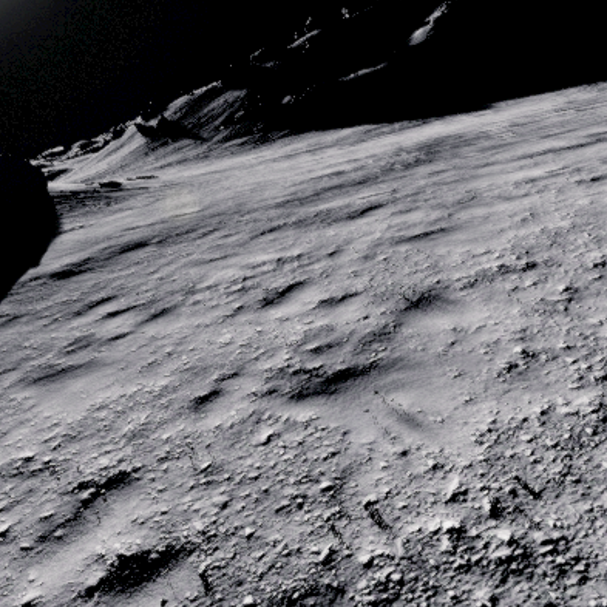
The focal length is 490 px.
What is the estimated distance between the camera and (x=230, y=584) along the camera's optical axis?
9.88ft

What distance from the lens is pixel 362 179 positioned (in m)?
14.9

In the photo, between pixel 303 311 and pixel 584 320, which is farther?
pixel 303 311

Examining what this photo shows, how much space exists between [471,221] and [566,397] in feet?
16.1

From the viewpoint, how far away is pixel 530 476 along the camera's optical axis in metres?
3.31

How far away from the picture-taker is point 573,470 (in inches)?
129

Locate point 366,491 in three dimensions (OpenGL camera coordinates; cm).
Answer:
(42, -130, -347)

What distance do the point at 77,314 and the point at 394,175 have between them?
959cm

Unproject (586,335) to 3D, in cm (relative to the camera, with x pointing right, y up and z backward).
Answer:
(246, -28, -461)

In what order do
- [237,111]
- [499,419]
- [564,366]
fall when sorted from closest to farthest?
1. [499,419]
2. [564,366]
3. [237,111]

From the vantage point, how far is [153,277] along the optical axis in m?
9.88

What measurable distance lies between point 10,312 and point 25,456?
6.42 m

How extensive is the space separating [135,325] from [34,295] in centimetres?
476

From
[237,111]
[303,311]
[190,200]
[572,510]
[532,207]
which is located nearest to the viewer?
[572,510]

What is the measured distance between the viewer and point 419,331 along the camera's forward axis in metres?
5.37

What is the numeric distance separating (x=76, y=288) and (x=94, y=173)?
64.9 m

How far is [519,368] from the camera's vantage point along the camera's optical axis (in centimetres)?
438

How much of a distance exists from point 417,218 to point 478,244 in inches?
88.7

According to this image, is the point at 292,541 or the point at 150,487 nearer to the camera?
the point at 292,541

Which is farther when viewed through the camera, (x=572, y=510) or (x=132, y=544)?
(x=132, y=544)

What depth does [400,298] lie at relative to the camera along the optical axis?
6210 mm

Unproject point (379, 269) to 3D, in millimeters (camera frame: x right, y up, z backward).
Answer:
(1055, 492, -7270)

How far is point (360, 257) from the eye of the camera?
7.94 metres
